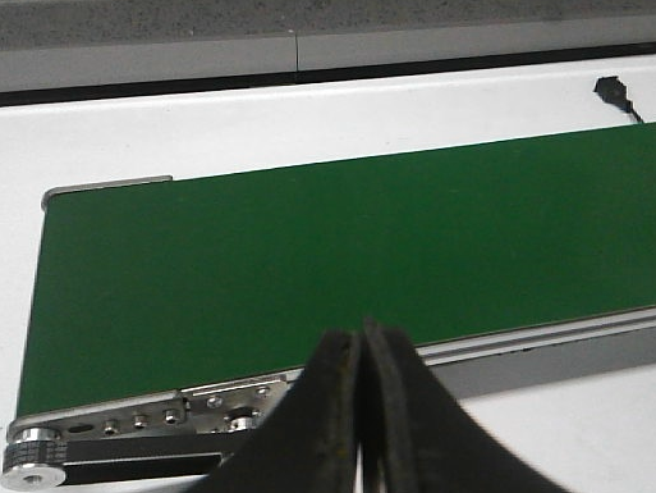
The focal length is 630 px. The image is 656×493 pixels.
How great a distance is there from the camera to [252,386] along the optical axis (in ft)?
1.074

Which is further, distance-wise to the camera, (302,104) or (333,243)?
(302,104)

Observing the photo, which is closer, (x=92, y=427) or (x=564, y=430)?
(x=92, y=427)

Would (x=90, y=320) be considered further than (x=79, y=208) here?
No

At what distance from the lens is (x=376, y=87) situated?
1.948 ft

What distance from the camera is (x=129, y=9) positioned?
1.681 feet

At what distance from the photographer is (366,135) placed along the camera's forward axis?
0.552m

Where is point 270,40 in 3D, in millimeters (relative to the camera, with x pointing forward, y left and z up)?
(557, 51, 182)

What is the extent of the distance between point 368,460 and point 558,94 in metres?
0.560

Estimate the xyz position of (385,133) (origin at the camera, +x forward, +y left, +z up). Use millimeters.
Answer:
(552, -51, 100)

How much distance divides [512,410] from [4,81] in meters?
0.489

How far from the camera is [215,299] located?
35.7cm

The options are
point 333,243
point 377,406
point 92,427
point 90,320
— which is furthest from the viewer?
point 333,243

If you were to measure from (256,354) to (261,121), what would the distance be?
11.11 inches

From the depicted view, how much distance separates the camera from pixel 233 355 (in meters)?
0.335

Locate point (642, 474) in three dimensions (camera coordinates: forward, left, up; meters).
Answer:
(0.367, -0.184, -0.133)

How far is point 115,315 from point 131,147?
0.226 m

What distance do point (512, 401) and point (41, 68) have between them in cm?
46.4

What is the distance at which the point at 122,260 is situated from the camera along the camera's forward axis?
1.227ft

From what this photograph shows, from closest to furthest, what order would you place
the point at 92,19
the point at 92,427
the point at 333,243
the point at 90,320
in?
the point at 92,427
the point at 90,320
the point at 333,243
the point at 92,19

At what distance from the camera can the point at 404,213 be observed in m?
0.399

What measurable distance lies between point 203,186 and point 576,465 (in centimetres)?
28.5

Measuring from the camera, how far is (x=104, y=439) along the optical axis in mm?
312
